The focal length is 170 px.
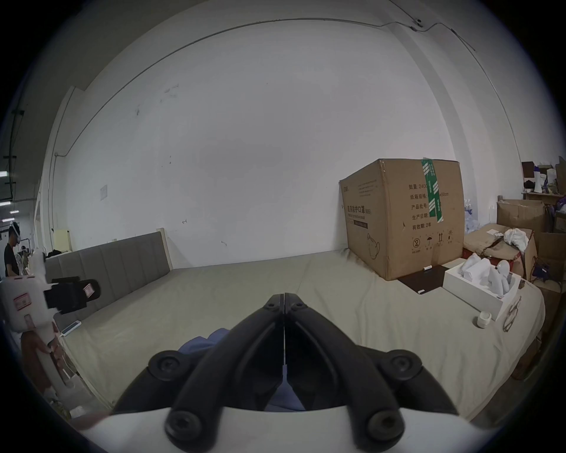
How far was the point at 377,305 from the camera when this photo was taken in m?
0.451

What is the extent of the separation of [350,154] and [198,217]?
1266mm

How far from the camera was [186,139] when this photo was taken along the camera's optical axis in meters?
1.168

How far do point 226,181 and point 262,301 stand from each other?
3.023 feet

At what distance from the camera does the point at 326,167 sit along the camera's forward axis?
1.140 m

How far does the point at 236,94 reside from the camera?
43.54 inches

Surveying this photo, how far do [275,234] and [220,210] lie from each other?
1.508ft

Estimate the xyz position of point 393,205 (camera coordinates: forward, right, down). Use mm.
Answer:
(553, 426, -81)

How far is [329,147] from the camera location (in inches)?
44.07

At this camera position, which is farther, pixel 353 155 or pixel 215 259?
pixel 215 259

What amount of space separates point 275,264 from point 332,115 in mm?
1190

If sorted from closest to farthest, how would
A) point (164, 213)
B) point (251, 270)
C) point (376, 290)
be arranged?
point (376, 290) → point (251, 270) → point (164, 213)

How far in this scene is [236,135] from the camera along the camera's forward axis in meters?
1.147

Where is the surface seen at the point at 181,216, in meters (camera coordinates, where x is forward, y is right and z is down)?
(1.241, -0.852, -0.085)

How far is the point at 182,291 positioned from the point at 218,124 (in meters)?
1.249

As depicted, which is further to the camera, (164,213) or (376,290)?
(164,213)

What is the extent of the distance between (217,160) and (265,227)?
2.110 ft

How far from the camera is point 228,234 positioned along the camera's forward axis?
1.234 meters

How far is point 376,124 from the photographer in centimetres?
106.1

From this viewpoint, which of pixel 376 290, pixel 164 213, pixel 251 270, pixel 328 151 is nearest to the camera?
pixel 376 290

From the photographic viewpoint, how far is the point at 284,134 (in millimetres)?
1129

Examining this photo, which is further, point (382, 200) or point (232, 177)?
point (232, 177)

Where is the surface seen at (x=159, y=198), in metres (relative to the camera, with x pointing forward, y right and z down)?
(1.237, -1.118, -0.254)
